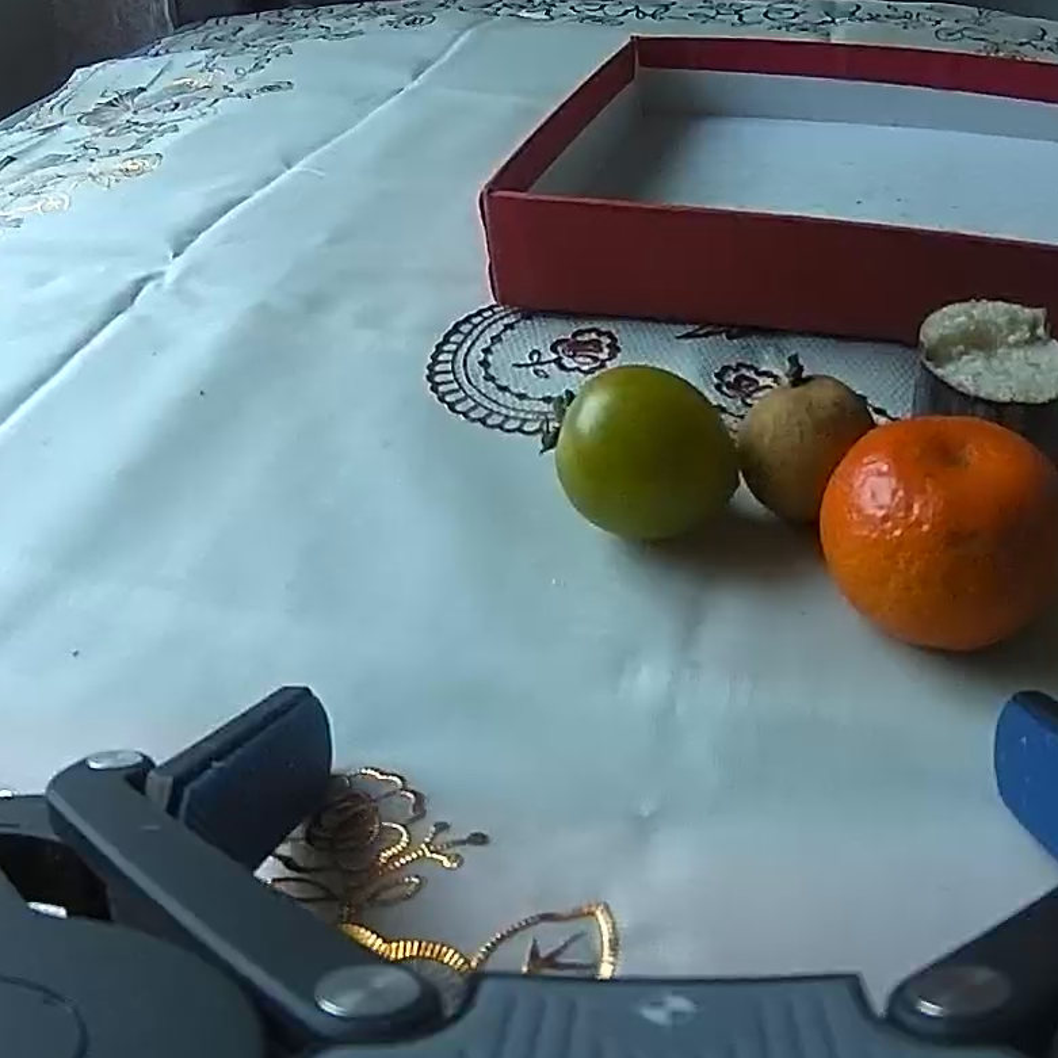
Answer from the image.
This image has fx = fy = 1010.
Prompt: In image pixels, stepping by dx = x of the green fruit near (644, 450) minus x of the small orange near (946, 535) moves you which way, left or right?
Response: left

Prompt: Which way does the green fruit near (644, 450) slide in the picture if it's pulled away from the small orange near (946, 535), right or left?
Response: left

